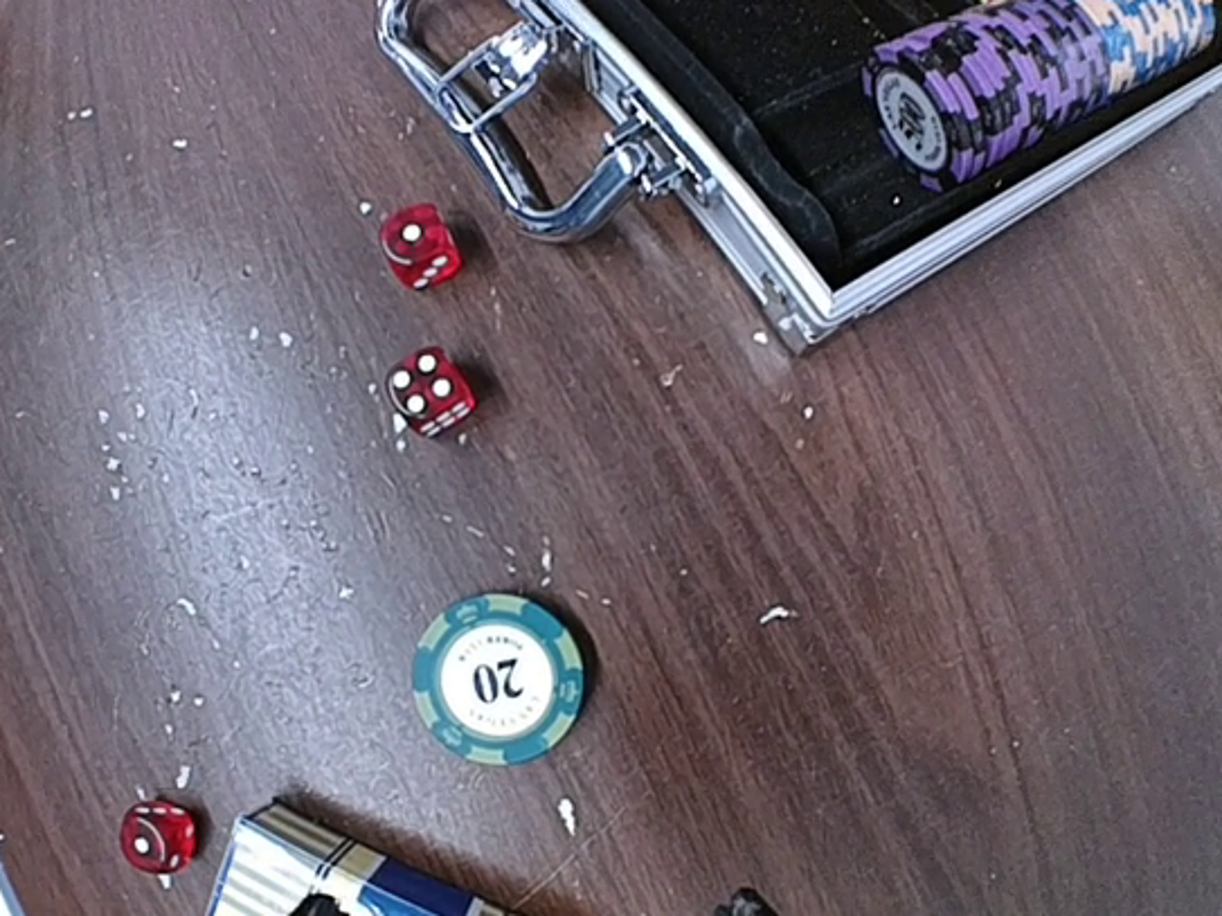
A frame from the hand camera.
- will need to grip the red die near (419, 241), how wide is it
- Around 16 millimetres, I'd say.
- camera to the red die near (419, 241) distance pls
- Roughly 174 millimetres from the viewpoint.
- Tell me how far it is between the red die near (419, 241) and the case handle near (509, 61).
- Around 53 millimetres, point to point.
